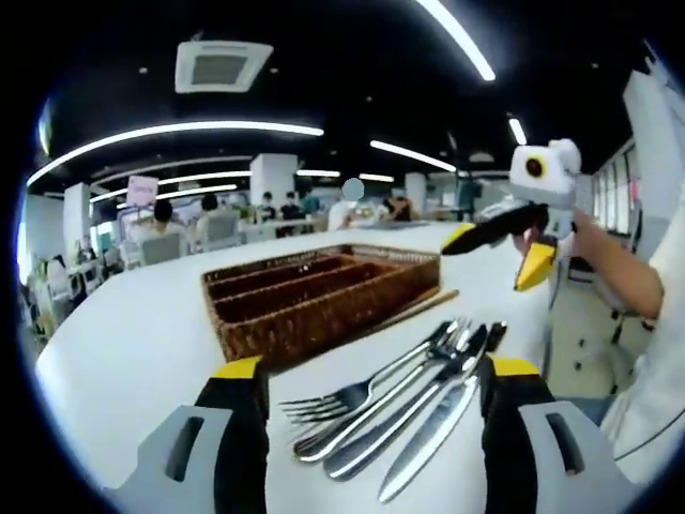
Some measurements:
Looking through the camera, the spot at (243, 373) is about 8.2 cm away.
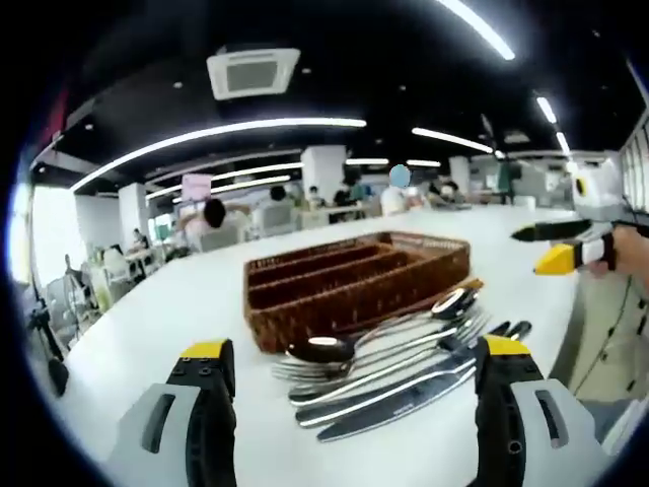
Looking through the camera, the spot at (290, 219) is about 256.5 cm away.
